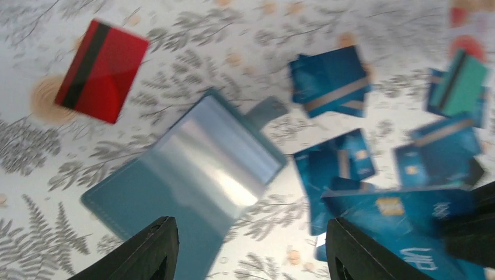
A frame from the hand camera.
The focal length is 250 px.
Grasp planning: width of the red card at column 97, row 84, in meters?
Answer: Something like 0.053 m.
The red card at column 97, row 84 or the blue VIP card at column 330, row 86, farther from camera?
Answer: The blue VIP card is further away.
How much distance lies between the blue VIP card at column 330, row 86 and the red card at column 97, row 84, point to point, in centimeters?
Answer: The distance is about 22.6 cm.
